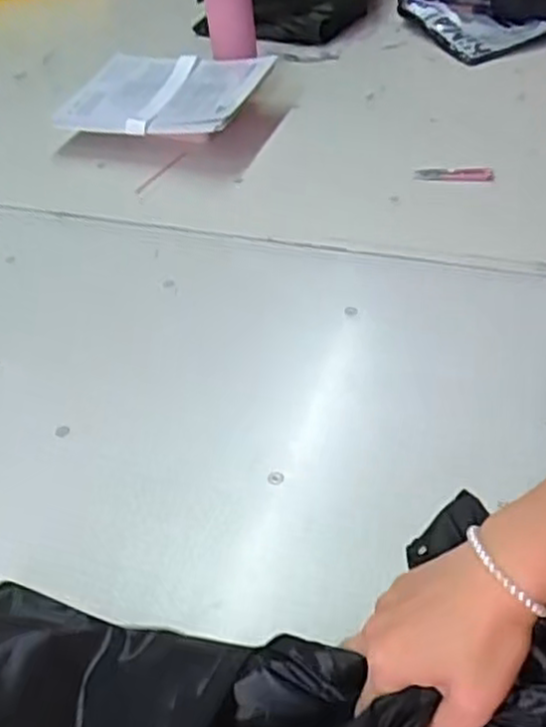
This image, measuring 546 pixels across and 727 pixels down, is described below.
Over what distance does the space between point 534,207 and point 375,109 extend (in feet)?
0.996

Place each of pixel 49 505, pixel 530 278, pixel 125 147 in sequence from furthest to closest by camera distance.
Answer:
pixel 125 147, pixel 530 278, pixel 49 505

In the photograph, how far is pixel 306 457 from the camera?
2.155ft

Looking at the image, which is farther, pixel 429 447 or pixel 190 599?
pixel 429 447

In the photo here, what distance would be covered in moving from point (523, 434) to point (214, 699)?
1.293 feet

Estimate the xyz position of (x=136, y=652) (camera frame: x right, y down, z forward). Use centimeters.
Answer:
(-8.2, 17.5, 43.3)

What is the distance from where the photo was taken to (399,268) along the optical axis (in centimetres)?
86.4

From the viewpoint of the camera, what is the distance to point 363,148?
1.174 meters

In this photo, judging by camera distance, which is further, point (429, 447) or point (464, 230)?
point (464, 230)

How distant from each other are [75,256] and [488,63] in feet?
2.596

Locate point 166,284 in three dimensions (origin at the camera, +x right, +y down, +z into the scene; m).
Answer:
(-0.121, -0.088, 0.865)

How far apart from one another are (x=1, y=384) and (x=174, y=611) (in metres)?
0.353

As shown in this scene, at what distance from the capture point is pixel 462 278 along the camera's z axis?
84.1cm

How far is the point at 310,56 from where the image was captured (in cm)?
131.2

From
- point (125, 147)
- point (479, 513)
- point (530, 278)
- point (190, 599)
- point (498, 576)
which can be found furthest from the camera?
point (125, 147)

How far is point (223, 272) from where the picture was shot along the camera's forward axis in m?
0.894

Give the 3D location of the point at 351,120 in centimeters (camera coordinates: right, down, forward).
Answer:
(12.6, -37.8, 118.5)

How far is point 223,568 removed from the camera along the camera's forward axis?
587 mm

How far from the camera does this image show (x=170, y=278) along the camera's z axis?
2.877ft

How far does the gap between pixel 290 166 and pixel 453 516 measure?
2.861 ft

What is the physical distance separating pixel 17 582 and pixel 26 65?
1077 millimetres

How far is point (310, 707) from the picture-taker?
377 millimetres
